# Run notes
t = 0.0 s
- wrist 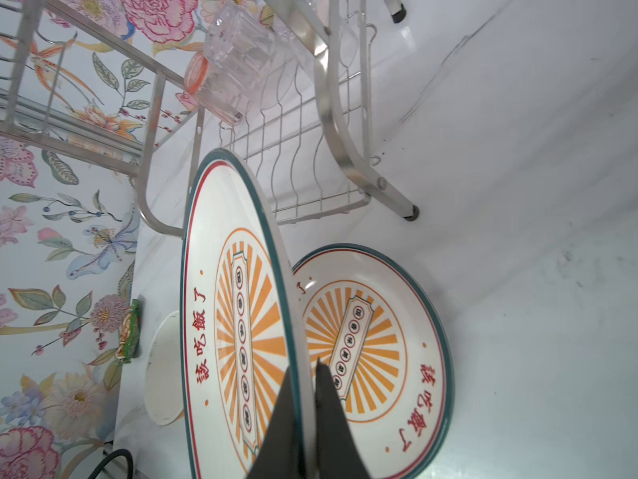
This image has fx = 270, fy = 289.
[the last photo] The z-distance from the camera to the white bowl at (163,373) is 35.4 centimeters.
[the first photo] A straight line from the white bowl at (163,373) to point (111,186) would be 63.6 centimeters long.
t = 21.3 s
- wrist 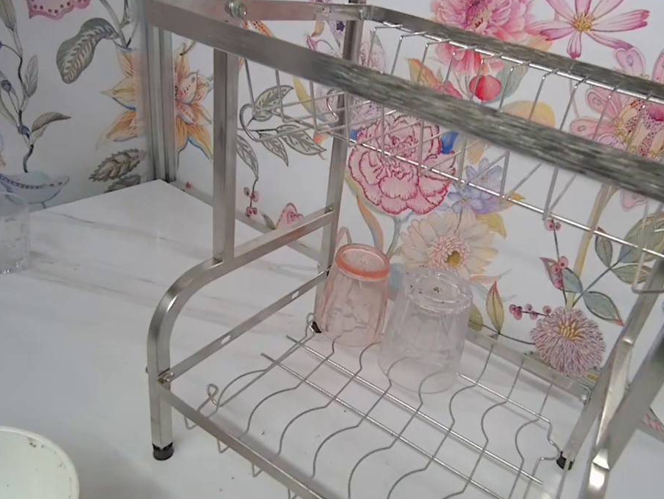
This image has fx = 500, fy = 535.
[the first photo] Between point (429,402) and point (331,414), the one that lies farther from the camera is point (429,402).
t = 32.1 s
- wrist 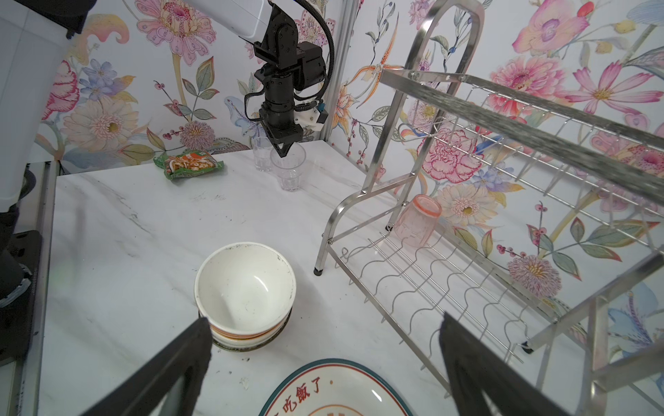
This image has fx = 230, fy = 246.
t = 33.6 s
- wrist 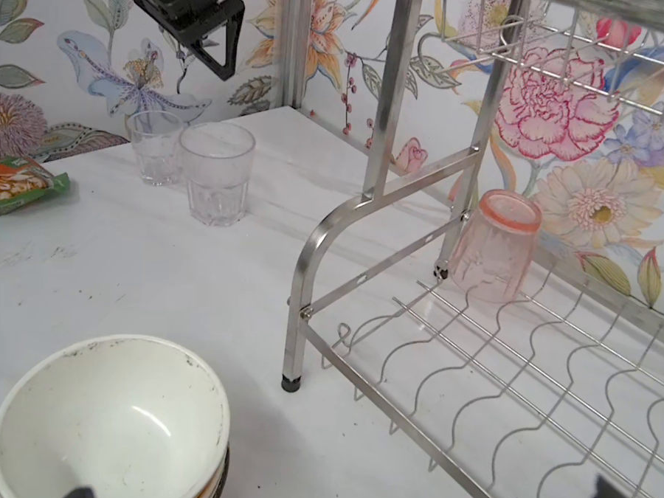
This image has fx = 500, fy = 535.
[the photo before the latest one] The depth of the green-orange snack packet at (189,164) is 54.7 centimeters.
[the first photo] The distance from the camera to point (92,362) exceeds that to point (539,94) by 42.3 centimeters.
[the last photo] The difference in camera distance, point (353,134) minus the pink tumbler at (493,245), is 41.0 centimeters.
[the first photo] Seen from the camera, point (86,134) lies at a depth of 69.1 centimeters.
